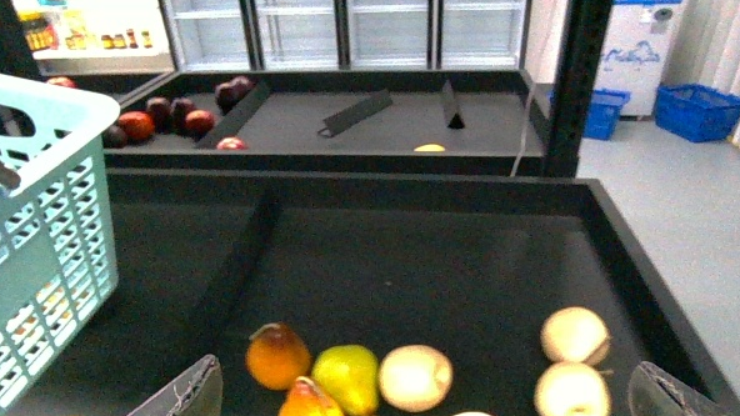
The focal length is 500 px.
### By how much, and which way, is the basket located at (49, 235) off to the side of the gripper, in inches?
Around 9.8 in left.

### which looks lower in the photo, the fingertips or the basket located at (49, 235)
The fingertips are lower in the photo.

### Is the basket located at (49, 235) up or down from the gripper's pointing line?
Go down.

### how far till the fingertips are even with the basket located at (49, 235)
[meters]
Looks like 0.239 m.

